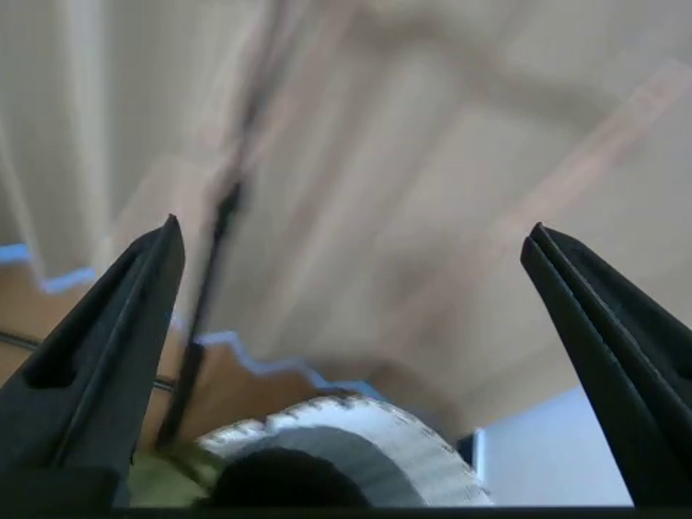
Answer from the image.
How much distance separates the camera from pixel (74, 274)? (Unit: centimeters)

I'd estimate 108.7cm.

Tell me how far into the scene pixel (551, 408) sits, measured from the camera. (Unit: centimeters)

103.0cm, roughly.

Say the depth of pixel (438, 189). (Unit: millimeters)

Roughly 671mm.

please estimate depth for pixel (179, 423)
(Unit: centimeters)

Around 98.8cm.

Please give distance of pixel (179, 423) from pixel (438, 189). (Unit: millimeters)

Just about 736mm.

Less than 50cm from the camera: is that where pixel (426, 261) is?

nope

